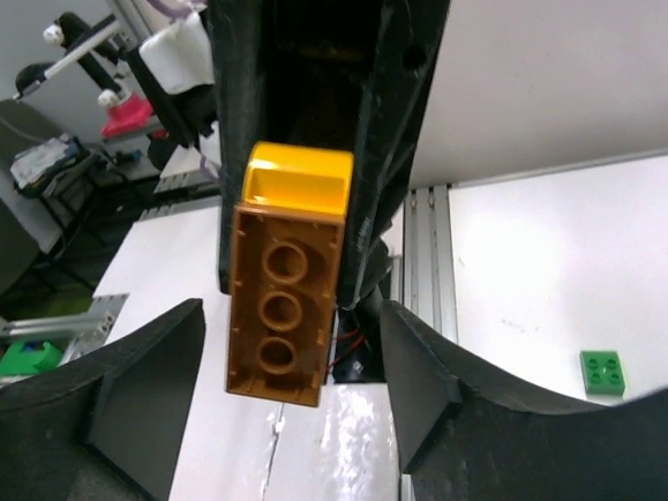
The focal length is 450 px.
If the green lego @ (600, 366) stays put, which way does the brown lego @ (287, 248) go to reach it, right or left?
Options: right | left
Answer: right
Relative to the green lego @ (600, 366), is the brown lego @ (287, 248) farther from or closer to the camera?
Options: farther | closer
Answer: closer
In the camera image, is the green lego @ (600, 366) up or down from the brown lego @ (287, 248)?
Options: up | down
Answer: down
